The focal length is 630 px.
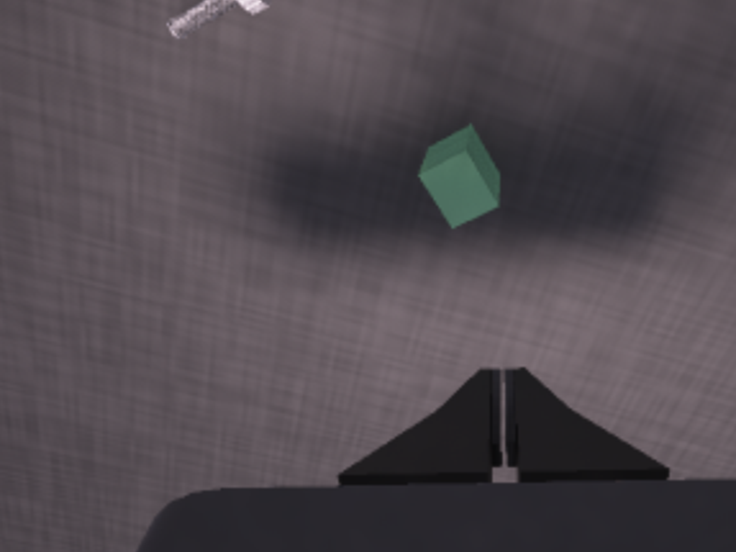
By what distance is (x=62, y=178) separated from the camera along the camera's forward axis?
266mm

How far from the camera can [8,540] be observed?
393 mm

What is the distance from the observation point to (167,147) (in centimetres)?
25.0

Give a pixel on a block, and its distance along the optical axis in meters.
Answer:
(460, 178), 0.201 meters

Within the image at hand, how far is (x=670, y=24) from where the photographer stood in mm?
187

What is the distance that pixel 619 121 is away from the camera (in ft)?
0.677

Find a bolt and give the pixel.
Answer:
(224, 1)

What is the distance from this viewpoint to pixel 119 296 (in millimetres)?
290

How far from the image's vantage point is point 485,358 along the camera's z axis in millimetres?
268
